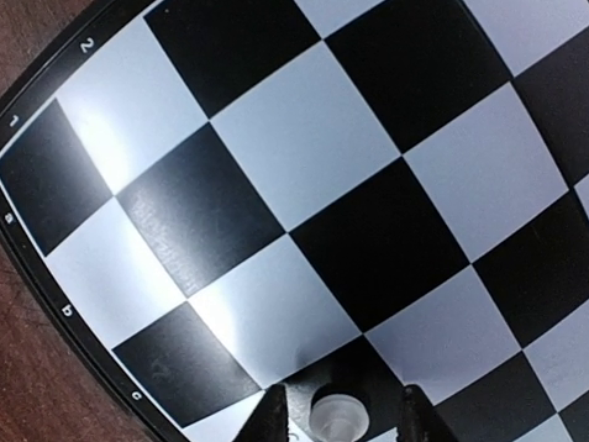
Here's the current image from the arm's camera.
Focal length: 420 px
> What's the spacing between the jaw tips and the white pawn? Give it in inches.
0.3 inches.
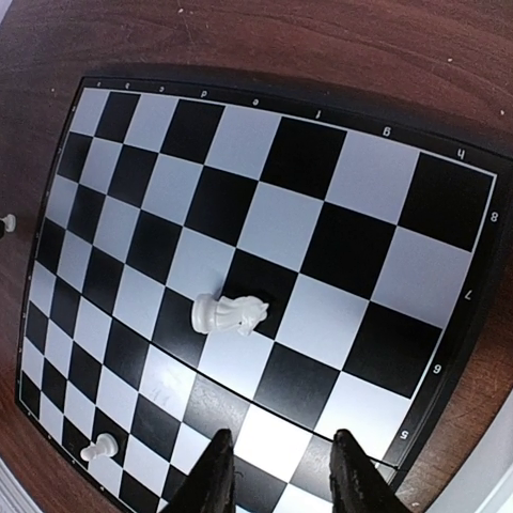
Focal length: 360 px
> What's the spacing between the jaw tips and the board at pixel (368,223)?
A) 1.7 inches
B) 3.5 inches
B
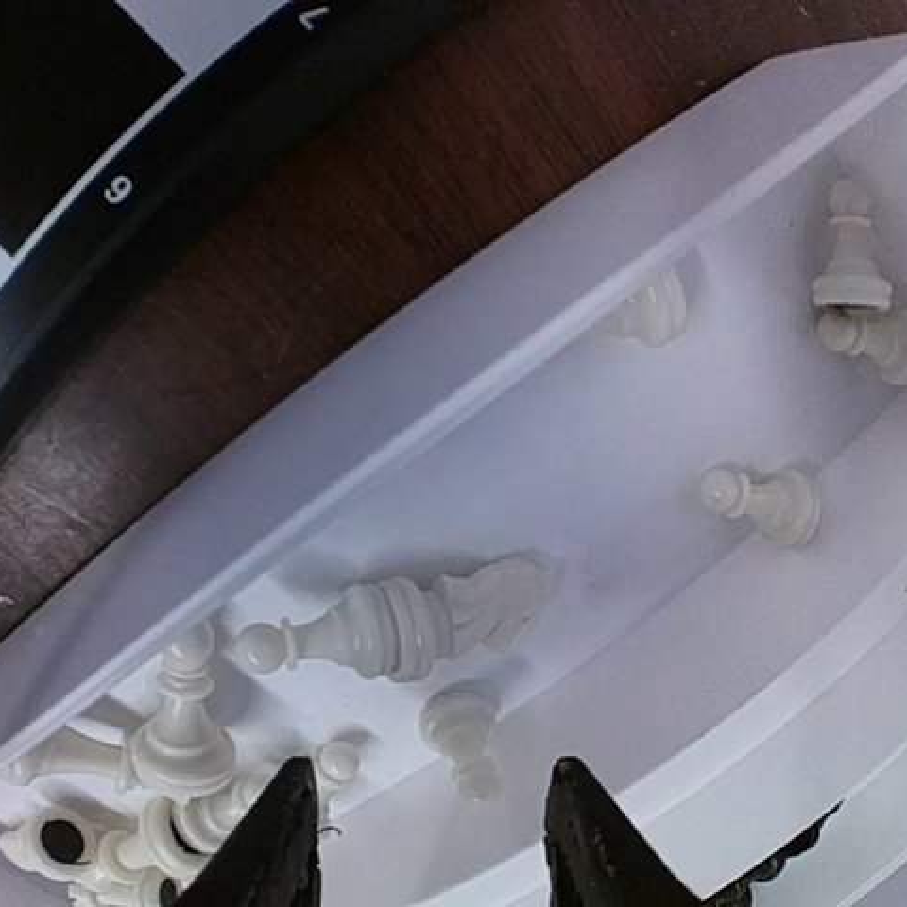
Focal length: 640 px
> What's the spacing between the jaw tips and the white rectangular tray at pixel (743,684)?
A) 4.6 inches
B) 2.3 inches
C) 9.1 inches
B
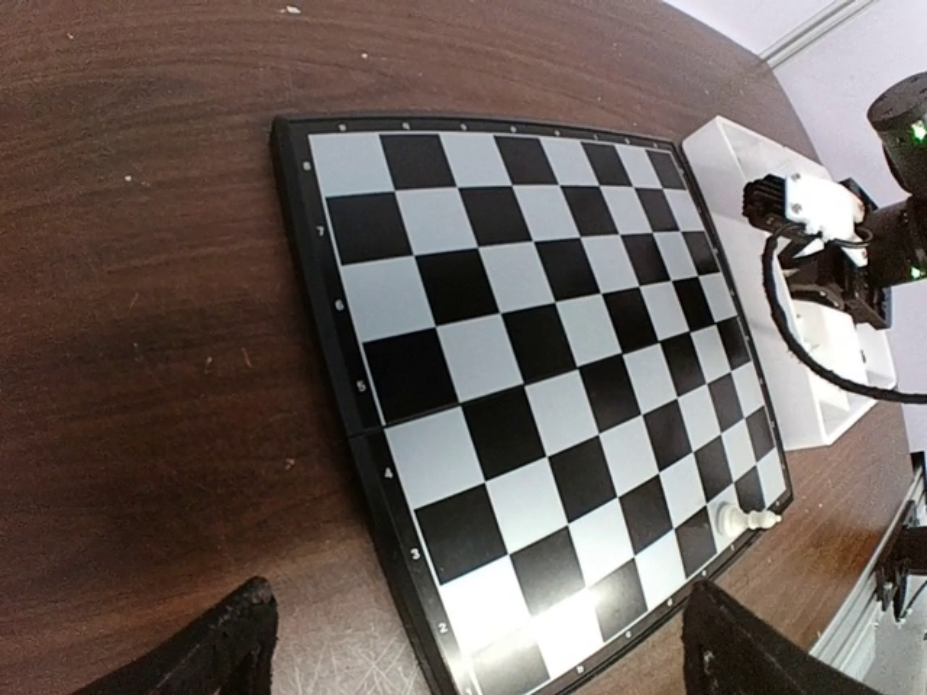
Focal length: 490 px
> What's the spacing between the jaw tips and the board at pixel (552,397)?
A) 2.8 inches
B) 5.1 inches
B
